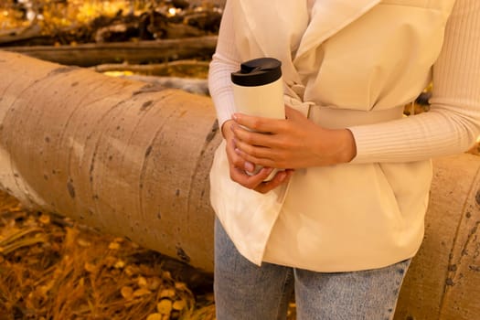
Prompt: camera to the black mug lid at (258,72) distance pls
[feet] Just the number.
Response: 4.2

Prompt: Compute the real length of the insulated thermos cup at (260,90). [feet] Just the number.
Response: 0.6

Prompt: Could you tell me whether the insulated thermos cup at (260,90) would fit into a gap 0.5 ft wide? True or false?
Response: true

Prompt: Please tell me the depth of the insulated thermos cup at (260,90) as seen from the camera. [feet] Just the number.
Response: 4.3

